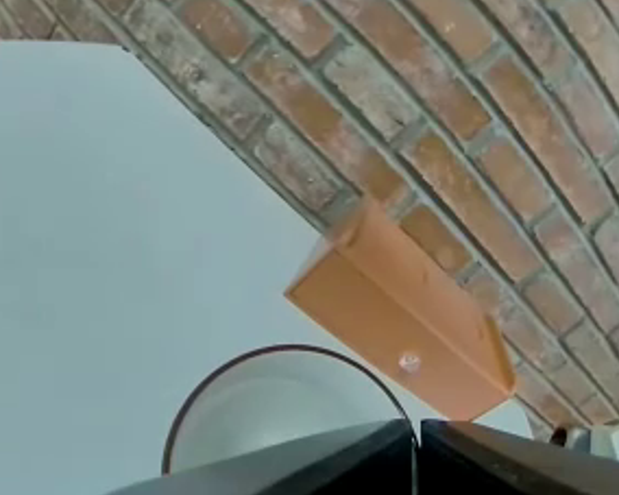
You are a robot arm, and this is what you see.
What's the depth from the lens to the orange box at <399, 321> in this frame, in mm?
263
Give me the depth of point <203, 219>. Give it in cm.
28.3
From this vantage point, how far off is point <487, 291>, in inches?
14.7
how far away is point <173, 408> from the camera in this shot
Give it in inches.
6.5
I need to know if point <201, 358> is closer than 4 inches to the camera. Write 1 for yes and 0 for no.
0
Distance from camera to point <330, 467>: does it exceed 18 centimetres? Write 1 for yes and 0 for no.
0
